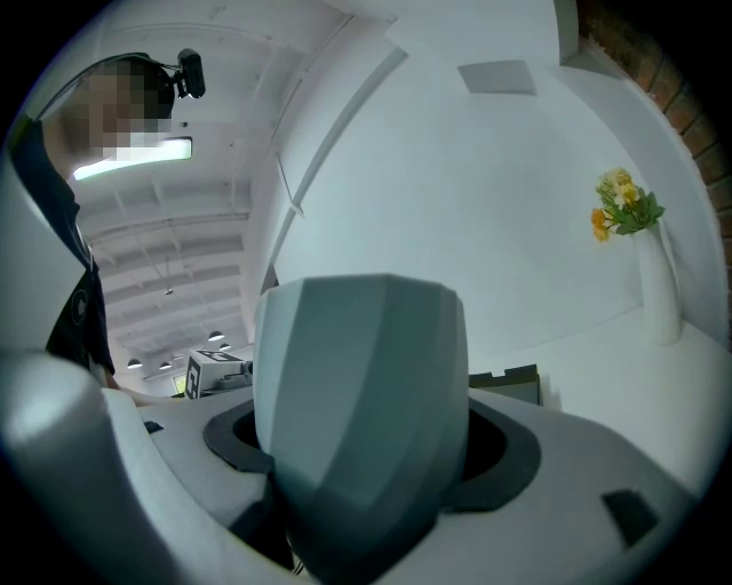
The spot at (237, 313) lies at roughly 17.8 feet from the camera.
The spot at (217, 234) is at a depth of 9.1 feet.
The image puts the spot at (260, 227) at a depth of 6.6 feet.
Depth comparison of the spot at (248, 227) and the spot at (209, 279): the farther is the spot at (209, 279).
